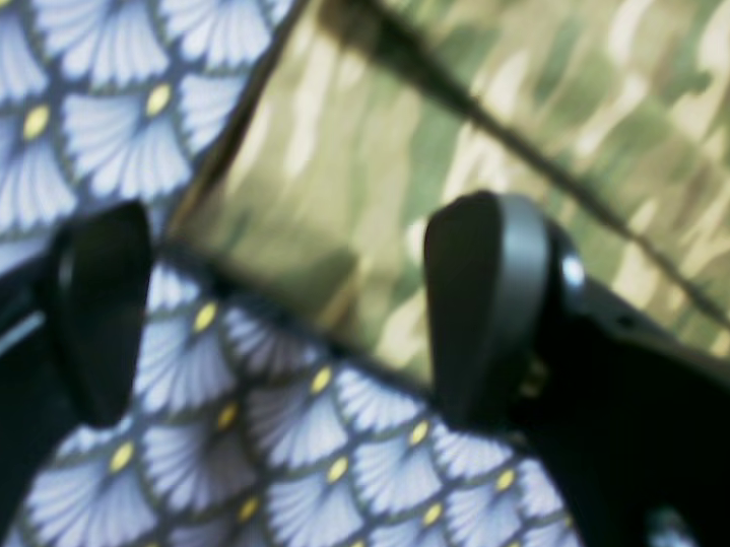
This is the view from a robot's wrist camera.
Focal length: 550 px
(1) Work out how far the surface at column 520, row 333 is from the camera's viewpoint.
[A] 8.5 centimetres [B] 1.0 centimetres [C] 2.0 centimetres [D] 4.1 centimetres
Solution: A
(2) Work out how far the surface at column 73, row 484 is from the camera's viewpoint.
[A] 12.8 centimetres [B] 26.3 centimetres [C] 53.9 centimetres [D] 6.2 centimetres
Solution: A
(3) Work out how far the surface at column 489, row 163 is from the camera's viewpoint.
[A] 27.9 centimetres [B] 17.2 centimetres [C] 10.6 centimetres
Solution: B
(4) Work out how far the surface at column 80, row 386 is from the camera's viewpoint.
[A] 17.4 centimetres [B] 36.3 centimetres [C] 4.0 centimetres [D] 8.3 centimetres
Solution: D
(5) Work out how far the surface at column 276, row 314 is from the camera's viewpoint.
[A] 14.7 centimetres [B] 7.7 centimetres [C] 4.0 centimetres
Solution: A
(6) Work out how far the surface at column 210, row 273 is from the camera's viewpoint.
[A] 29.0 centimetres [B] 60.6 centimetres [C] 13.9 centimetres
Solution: C
